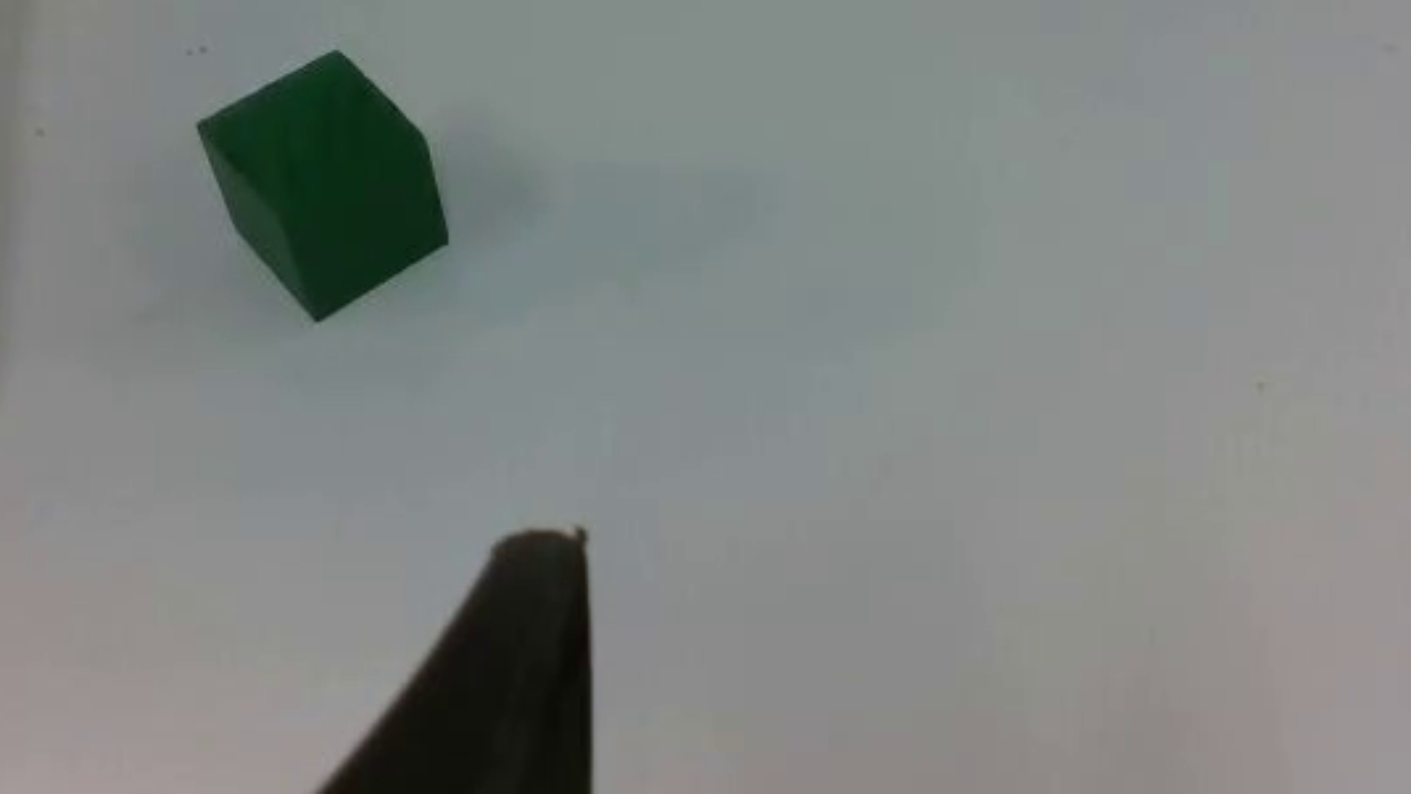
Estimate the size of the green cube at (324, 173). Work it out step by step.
Actual size ≈ 6.7 cm
Endpoints: (271, 85), (387, 278)
Size in pixels = √((387 - 271)² + (278 - 85)²) = 225 px
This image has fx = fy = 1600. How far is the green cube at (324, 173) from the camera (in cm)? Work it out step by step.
Depth = focal length × actual size / size in pixels = 1600 × 6.7 / 225 = 47.6 cm
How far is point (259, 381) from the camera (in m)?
0.470
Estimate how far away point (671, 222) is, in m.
0.504
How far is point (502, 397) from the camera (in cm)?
46.3
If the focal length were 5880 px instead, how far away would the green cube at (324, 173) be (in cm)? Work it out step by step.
Depth = focal length × actual size / size in pixels = 5880 × 6.7 / 225 = 175.1 cm
